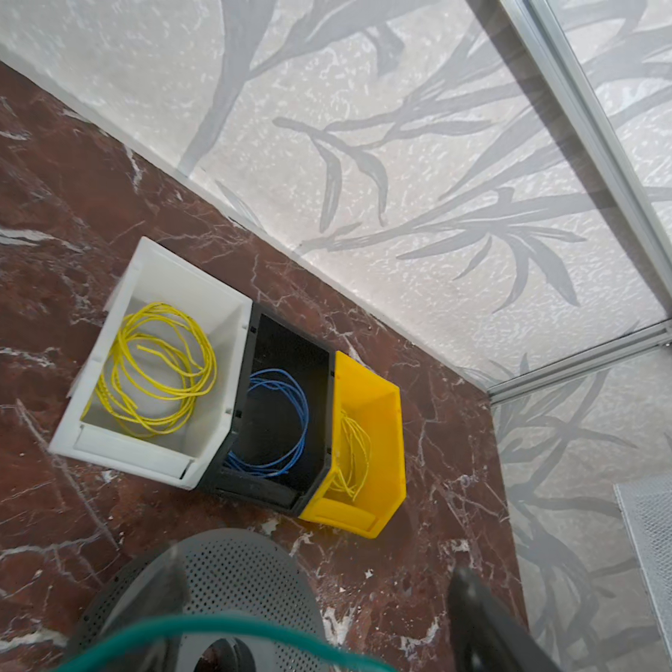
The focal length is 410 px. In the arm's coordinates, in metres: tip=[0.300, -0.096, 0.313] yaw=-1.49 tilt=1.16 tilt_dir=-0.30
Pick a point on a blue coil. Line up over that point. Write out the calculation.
Blue coil: pixel (263, 379)
Where the gripper would land: (36, 617)
Error right in the picture ≈ 0.155 m
Error up in the picture ≈ 0.222 m
Picture right, in the arm's axes = (cos(yaw), sin(yaw)) = (cos(-1.49), sin(-1.49)) = (0.081, -0.997)
Picture up, in the arm's axes = (-sin(yaw), cos(yaw)) = (0.997, 0.081)
Move = error right * picture right + error up * picture up = 0.155 * (0.081, -0.997) + 0.222 * (0.997, 0.081) = (0.234, -0.137) m
New position = tip + move = (0.300, -0.096) + (0.234, -0.137) = (0.534, -0.233) m
Distance to move = sqrt(0.234^2 + (-0.137)^2) = 0.271 m
Already lined up (within 0.02 m)? 0.271 >= 0.02, so no
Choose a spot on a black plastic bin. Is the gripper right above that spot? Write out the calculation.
Black plastic bin: pixel (267, 427)
Where the gripper would land: (36, 617)
Error right in the picture ≈ 0.182 m
Error up in the picture ≈ 0.183 m
Picture right, in the arm's axes = (cos(yaw), sin(yaw)) = (cos(-1.49), sin(-1.49)) = (0.081, -0.997)
Picture up, in the arm's axes = (-sin(yaw), cos(yaw)) = (0.997, 0.081)
Move = error right * picture right + error up * picture up = 0.182 * (0.081, -0.997) + 0.183 * (0.997, 0.081) = (0.197, -0.167) m
New position = tip + move = (0.300, -0.096) + (0.197, -0.167) = (0.497, -0.263) m
Distance to move = sqrt(0.197^2 + (-0.167)^2) = 0.258 m
Lined up (within 0.02 m)? 0.258 >= 0.02, so no
